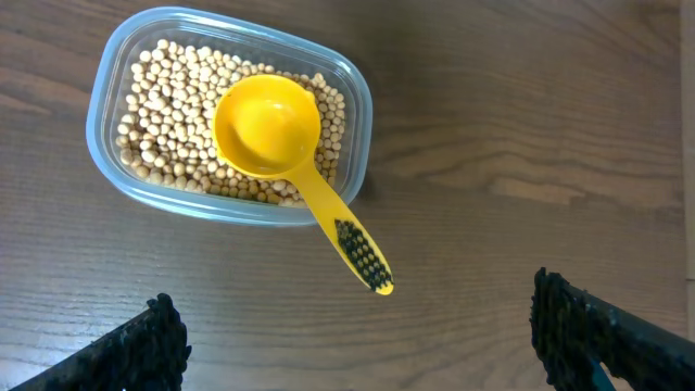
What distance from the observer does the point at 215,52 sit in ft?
0.745

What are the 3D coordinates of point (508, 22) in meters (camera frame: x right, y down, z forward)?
(0.177, -0.184, 0.375)

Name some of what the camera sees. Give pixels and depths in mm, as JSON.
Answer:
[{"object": "yellow scoop", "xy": [273, 125], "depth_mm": 234}]

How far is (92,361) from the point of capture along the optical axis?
6.6 cm

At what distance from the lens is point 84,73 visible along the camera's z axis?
0.820 feet

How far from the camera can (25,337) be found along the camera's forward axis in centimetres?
22.6

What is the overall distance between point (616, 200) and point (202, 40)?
452 millimetres

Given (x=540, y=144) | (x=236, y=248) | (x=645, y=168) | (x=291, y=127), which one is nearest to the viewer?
(x=291, y=127)

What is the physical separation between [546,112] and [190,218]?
0.371 metres

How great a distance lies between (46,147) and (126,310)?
0.125 meters

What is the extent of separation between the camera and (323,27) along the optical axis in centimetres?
30.9

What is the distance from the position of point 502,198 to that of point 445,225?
72mm

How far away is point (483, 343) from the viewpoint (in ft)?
1.064

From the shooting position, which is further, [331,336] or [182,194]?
[331,336]

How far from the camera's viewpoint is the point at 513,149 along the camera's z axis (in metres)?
0.360

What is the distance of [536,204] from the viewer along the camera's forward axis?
363 millimetres

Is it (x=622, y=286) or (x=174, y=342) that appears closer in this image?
(x=174, y=342)

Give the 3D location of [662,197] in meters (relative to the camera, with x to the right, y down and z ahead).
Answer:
(0.389, 0.004, 0.425)
